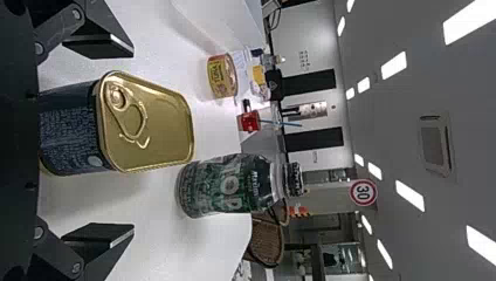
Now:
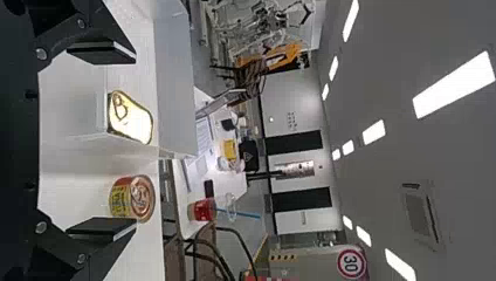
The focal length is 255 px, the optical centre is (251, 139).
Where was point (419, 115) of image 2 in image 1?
[448, 41]
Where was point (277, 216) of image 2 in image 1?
[290, 155]
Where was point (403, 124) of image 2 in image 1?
[427, 54]
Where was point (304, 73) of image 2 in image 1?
[320, 4]
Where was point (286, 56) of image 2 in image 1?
out of view
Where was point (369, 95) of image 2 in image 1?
[391, 25]
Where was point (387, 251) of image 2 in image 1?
[398, 182]
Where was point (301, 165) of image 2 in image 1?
[314, 106]
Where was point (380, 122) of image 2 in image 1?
[402, 53]
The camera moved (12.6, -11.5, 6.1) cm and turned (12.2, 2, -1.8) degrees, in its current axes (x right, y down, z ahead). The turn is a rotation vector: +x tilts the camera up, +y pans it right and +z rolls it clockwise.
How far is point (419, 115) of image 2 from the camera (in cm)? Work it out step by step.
Match in image 1: (448, 41)
Lens distortion: small
With the camera's turn undone = (448, 41) rotated by (-12.2, -2, 1.8) degrees = (426, 107)
Parallax in y = 107 - 115 = -8 px, too small to triangulate
Depth by eye ≈ 310.8 cm
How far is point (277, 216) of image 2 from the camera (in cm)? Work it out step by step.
Match in image 1: (290, 155)
Lens distortion: small
With the camera's turn undone = (290, 155) rotated by (-12.2, -2, 1.8) degrees = (281, 212)
Parallax in x = 281 - 277 = 4 px, too small to triangulate
Depth by eye ≈ 901.6 cm
